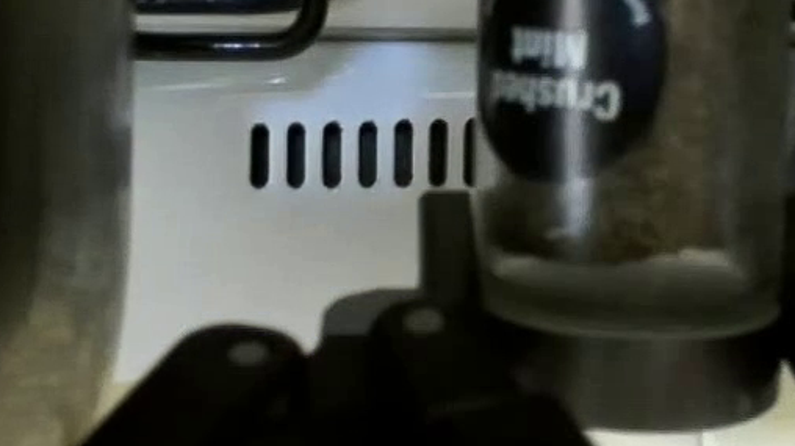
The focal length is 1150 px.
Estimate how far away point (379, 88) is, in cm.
34.6
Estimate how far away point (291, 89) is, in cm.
34.2
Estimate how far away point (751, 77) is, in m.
0.13
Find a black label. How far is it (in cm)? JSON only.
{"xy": [571, 32], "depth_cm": 13.1}
